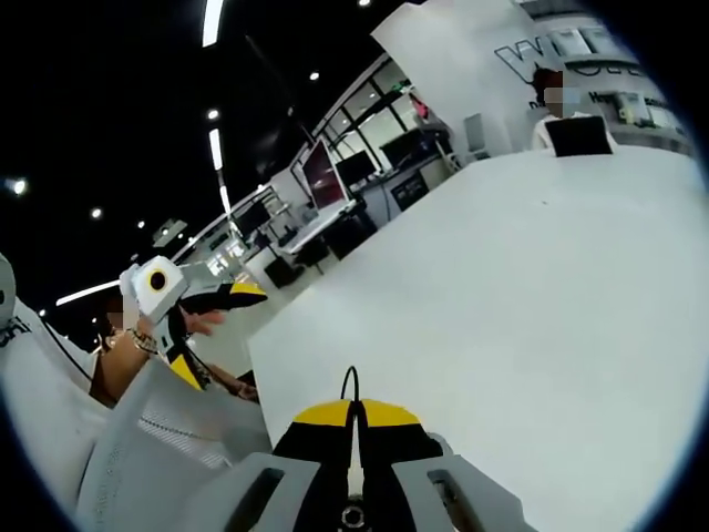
- depth from camera for the point at [410, 128]
Report lengths in meters. Format: JSON
- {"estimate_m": 2.83}
- How far away does the point at [500, 253] sit from the point where this was shot in meters? Format: JSON
- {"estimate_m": 0.30}
- The point at [491, 137] and the point at [429, 267]: distance in meters? Format: JSON
- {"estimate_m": 2.06}
- For this image, determine the depth of the point at [507, 140]. Report lengths in meters. Format: JSON
- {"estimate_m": 1.48}
- is the point at [429, 267] further away than 0.2 m from cam
Format: JSON
- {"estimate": true}
- what's the gap in depth from the point at [417, 174] to the point at [348, 136]
Report lengths in meters. Format: JSON
- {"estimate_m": 1.61}
- I'd like the distance from the camera to the point at [491, 137]. Report lengths in meters. Format: JSON
- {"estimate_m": 1.55}
- Measure how far the point at [417, 174] and the point at [410, 128] are from each other. Report lengths in meters. Format: JSON
- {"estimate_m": 1.50}
